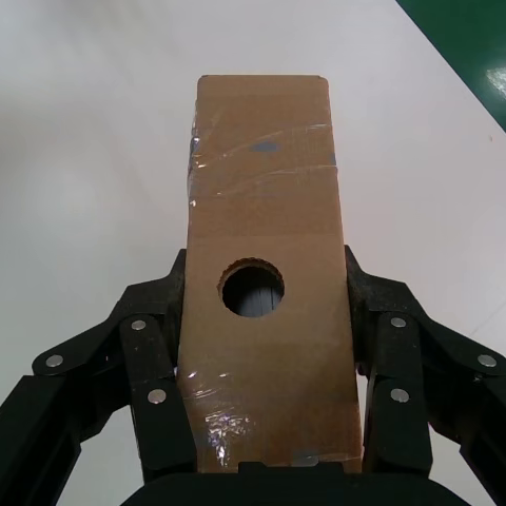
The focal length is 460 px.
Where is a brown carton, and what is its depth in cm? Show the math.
Location: (266, 368)
Opposite edges: (185, 274), (344, 271)
Size in pixels = √((344 - 185)² + (274 - 271)²) = 159 px
Real size ≈ 5.0 cm
Depth = focal length × real size / size in pixels = 460 × 5.0 / 159 = 14.5 cm
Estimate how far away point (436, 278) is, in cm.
39.3
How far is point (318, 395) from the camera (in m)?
0.13
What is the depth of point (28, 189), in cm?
47.0
